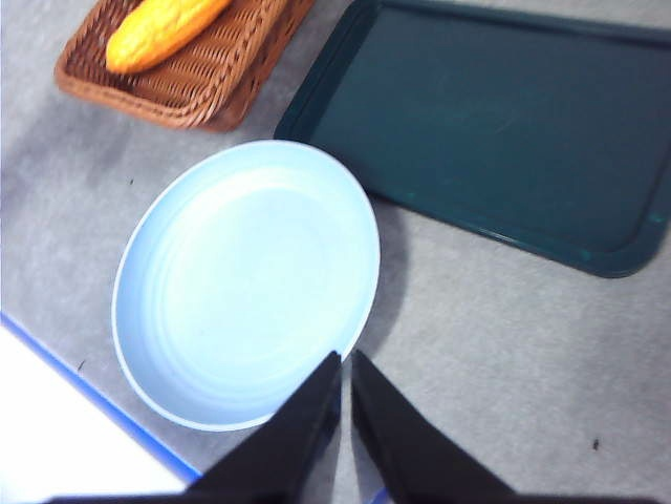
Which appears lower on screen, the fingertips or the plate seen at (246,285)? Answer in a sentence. The fingertips are lower in the picture.
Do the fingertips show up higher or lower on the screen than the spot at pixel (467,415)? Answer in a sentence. In the 2D image, the fingertips appear higher than the spot at pixel (467,415).
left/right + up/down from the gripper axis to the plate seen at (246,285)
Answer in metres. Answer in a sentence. In gripper coordinates, pointing the fingers straight at the plate seen at (246,285) calls for a shift of 0.069 metres to the left and 0.071 metres down.
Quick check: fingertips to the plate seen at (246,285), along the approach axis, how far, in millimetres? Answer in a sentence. The axial distance from the jaws to the plate seen at (246,285) is 199 millimetres.
